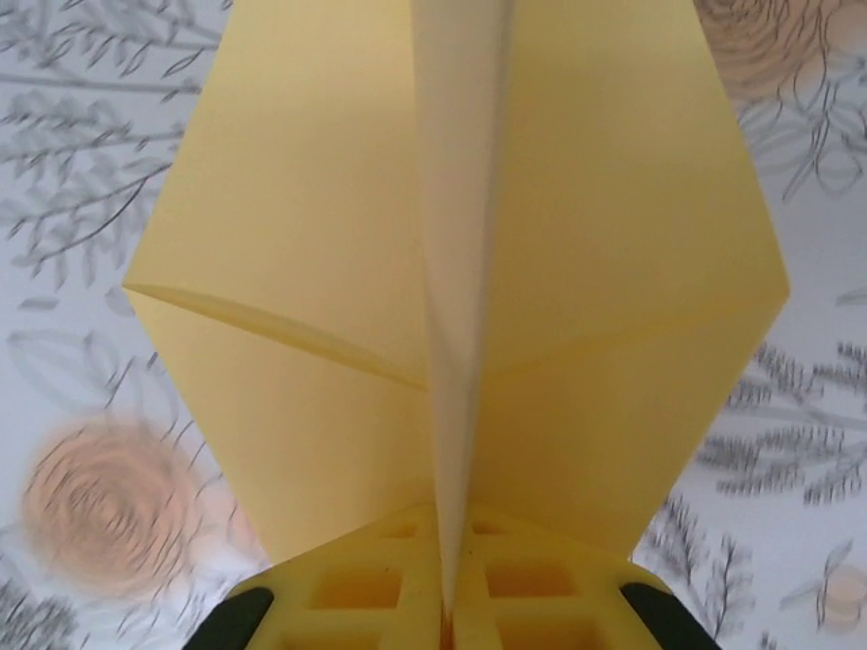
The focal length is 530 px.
alignment offset from the gripper's centerline to the pale-yellow paper at pixel (401, 222) (cm; positive means left and up): +0.7, +4.8
forward reach from the jaw tips to the pale-yellow paper at pixel (401, 222) (cm): 2.5
